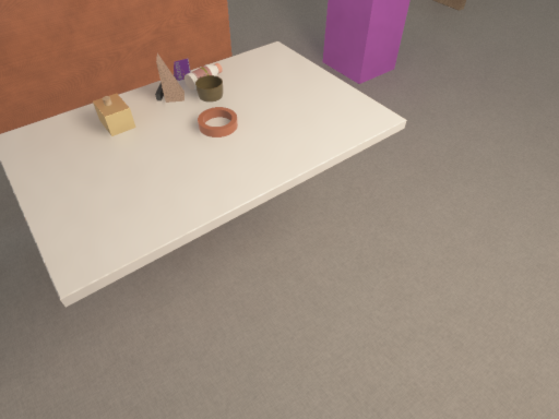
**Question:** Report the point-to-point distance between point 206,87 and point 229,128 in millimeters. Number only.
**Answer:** 230

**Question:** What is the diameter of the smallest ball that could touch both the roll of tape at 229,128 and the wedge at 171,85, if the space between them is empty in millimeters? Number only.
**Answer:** 108

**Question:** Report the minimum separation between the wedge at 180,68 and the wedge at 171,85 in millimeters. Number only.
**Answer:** 61

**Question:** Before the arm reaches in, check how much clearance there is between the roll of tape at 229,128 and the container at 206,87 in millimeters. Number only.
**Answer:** 62

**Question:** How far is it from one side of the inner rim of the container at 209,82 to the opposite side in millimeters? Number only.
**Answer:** 71

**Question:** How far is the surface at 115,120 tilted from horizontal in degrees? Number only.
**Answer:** 89

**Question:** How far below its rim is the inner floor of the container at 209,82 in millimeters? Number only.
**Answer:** 35

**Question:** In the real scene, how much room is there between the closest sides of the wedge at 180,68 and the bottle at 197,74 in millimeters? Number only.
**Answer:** 29

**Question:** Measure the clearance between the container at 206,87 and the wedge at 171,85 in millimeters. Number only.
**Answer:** 40

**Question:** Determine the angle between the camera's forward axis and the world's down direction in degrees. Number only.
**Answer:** 43

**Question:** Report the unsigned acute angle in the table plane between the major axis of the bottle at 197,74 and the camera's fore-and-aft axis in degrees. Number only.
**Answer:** 41

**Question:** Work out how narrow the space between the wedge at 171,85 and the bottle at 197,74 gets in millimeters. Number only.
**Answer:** 19

